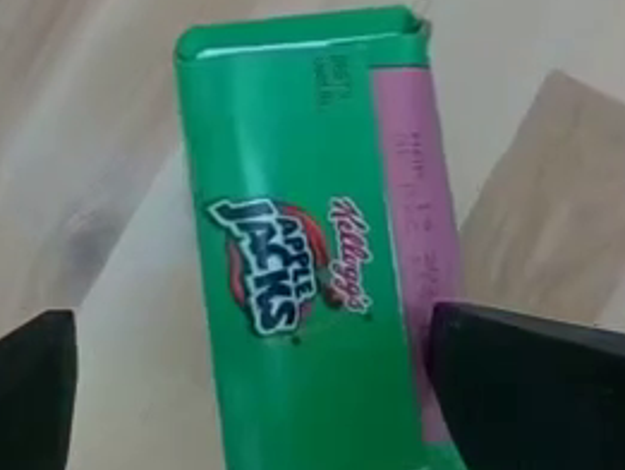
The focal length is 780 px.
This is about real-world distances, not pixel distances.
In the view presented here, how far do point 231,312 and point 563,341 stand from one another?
0.147ft

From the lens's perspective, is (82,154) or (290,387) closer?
(290,387)

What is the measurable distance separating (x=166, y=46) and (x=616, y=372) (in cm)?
19.6

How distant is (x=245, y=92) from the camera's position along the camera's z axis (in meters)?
0.112

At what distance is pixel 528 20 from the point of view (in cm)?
25.8

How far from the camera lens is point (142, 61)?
0.800 ft

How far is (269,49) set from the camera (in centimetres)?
11.3

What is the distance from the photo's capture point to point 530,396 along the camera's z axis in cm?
8.6

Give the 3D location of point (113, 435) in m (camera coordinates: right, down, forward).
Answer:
(-0.062, 0.062, 0.235)

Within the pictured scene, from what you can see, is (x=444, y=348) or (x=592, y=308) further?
(x=592, y=308)

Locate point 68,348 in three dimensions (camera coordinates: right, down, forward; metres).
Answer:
(-0.033, 0.016, 0.102)

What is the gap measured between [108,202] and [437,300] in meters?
0.150

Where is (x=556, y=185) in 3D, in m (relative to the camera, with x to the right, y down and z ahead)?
(0.074, -0.015, 0.255)

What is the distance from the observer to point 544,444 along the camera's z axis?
8.3cm

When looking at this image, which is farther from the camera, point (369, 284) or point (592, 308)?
point (592, 308)

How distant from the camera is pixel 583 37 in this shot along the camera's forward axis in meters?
0.259

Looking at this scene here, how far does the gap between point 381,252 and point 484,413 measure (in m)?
0.028

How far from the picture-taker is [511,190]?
0.253m

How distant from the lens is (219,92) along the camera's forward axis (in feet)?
0.366

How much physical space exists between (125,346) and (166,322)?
15 millimetres

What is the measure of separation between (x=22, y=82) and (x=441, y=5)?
0.450 ft
